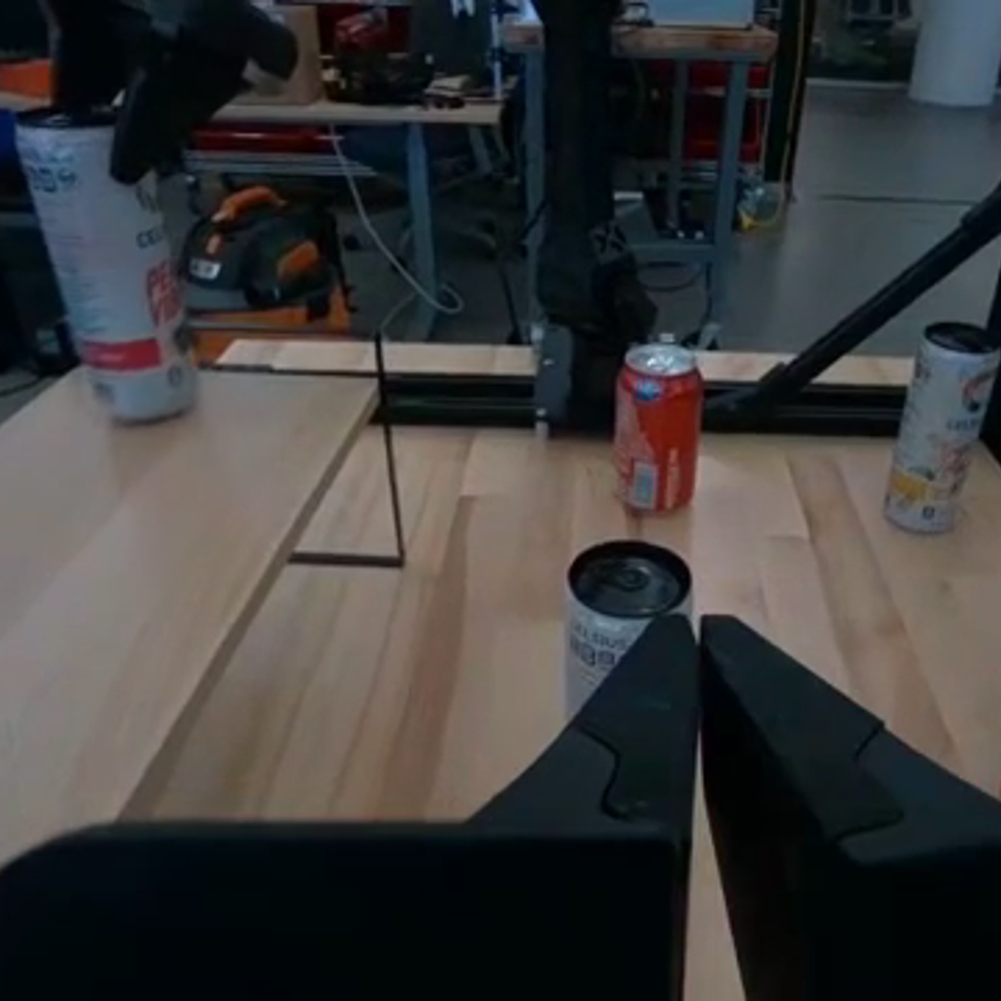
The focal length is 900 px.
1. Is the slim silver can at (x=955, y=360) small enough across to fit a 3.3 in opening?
yep
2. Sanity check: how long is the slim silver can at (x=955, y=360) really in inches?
roughly 6.3 in
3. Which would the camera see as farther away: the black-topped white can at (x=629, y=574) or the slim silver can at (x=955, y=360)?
the slim silver can
